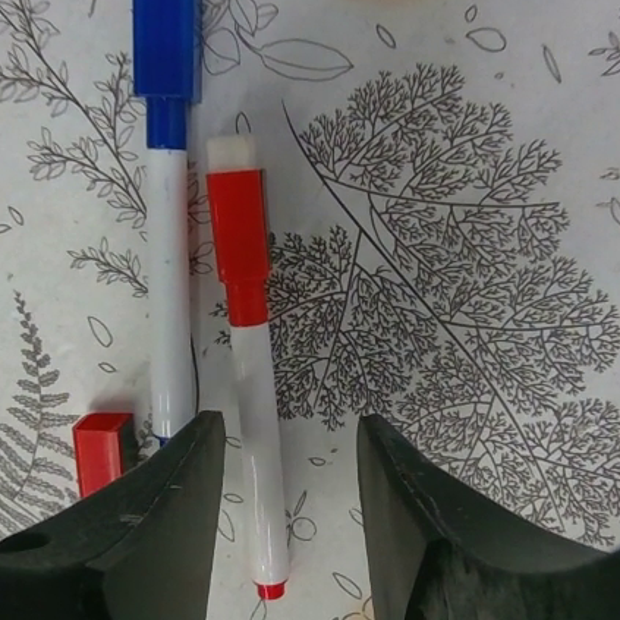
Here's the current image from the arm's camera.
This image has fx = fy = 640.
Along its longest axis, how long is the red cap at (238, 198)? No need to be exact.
3 centimeters, roughly.
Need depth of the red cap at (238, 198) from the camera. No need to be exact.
About 13 centimeters.
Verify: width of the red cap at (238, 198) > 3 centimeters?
Nope
